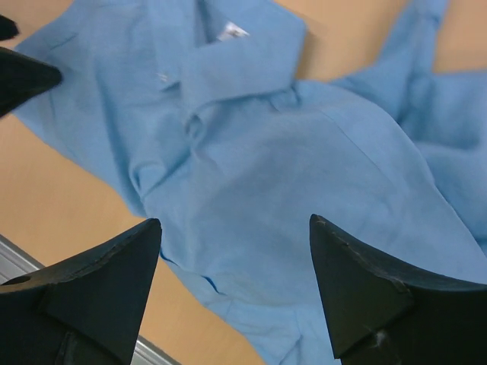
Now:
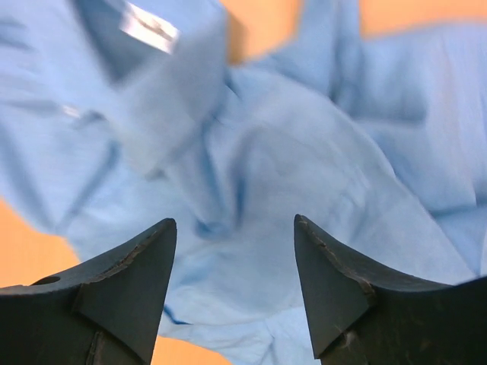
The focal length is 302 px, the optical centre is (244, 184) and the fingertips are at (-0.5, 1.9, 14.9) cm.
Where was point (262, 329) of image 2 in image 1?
[292, 323]
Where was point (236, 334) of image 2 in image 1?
[267, 321]
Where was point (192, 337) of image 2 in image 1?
[228, 315]
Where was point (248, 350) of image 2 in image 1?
[276, 343]
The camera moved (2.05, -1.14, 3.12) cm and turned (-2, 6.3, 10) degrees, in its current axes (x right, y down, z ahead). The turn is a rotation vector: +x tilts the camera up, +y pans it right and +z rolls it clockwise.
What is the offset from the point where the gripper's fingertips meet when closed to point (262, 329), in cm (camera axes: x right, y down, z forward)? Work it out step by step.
Same point in image 1: (292, 323)
Lens distortion: small
Corrected for the turn = (292, 323) rotated by (2, -6.3, -10) degrees = (280, 301)
Shift in y = 301 − 329 = -28 px
Pixels from centre = 301 − 184 = 117 px
Depth = (focal length × move down − pixels from centre × move ahead) ÷ shift = (302 × (-1.14) − 117 × 3.12) ÷ (-28) = (-344.28 − 365.04) ÷ (-28) = -709.32 ÷ (-28) = 25.3 cm
Right of the camera ≈ 1.5 cm
Down from the camera ≈ 12.3 cm
From the fingertips = (right, down, depth) − fingertips = (1.5, 12.3, 25.3) − (-0.5, 1.9, 14.9) = (2.0, 10.4, 10.4) cm
If I closed now, would that point be between the fingertips? no
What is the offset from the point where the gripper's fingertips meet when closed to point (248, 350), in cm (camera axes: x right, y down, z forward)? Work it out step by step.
Same point in image 1: (276, 343)
Lens distortion: small
Corrected for the turn = (276, 343) rotated by (2, -6.3, -10) degrees = (268, 323)
Shift in y = 323 − 350 = -27 px
Pixels from centre = 323 − 184 = 139 px
Depth = (focal length × move down − pixels from centre × move ahead) ÷ shift = (302 × (-1.14) − 139 × 3.12) ÷ (-27) = (-344.28 − 433.68) ÷ (-27) = -777.96 ÷ (-27) = 28.8 cm
Right of the camera ≈ 0.3 cm
Down from the camera ≈ 16.0 cm
From the fingertips = (right, down, depth) − fingertips = (0.3, 16.0, 28.8) − (-0.5, 1.9, 14.9) = (0.8, 14.1, 13.9) cm
If I closed now, would that point be between the fingertips? no
